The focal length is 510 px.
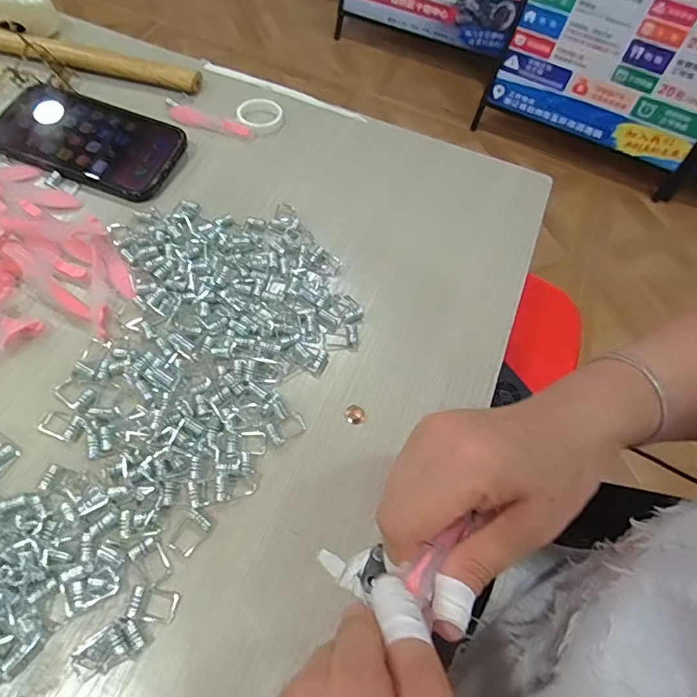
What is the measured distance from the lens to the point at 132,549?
26.5cm

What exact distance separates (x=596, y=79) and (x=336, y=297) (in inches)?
58.91

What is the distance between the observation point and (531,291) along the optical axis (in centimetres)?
72.4

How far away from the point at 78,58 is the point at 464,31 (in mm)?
1602

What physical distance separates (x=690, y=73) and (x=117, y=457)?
1714 mm

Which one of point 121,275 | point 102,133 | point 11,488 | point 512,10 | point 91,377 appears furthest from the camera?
point 512,10

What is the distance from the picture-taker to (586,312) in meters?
1.317

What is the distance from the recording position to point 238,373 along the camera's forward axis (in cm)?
31.1

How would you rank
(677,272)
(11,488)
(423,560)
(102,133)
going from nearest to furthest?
(423,560) < (11,488) < (102,133) < (677,272)

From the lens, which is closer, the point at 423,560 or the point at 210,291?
the point at 423,560

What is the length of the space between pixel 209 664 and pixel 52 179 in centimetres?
34.5

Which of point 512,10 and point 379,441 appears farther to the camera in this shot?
point 512,10

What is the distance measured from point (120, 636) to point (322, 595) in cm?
9.7

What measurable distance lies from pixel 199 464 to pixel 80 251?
0.178m

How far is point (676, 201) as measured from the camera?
1.585 metres

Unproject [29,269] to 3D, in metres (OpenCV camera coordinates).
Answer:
(-0.211, -0.053, 0.327)

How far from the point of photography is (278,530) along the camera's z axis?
28.0cm

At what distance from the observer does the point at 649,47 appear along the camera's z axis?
4.411 ft

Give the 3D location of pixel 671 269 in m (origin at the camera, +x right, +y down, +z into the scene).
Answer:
(0.877, -0.219, 1.407)

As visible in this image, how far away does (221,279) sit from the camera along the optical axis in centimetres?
34.1

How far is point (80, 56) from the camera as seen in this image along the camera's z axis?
43.1 cm

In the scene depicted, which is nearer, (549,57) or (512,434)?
(512,434)

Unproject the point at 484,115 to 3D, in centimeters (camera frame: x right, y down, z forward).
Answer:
(44.6, -76.8, 164.2)
